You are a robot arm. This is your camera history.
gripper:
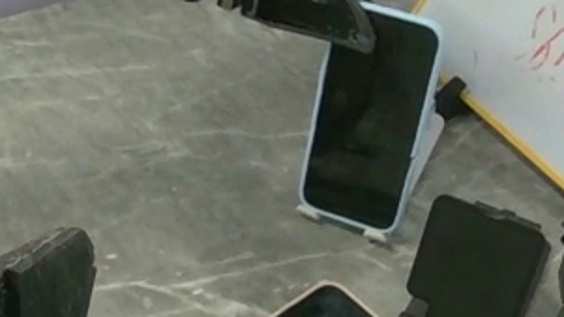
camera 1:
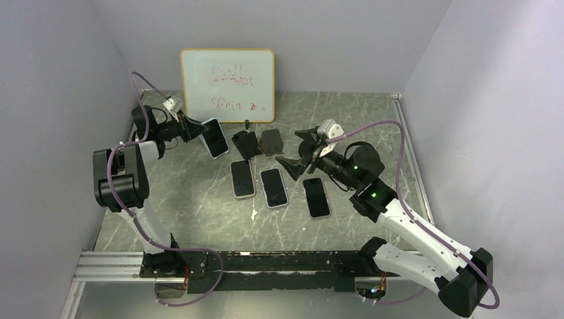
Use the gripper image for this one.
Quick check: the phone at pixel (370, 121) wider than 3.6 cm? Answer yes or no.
Yes
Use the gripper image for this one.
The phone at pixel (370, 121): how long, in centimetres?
15.2 cm
